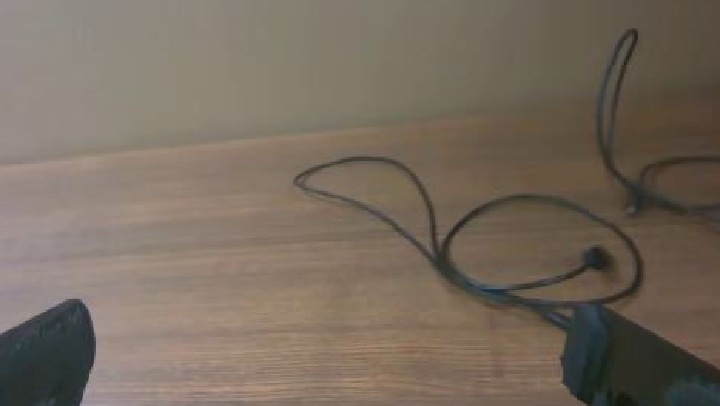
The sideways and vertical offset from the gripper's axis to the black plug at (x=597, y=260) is 0.18 meters to the right and 0.15 meters down.
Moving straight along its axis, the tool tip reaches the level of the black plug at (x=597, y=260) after 0.22 meters.
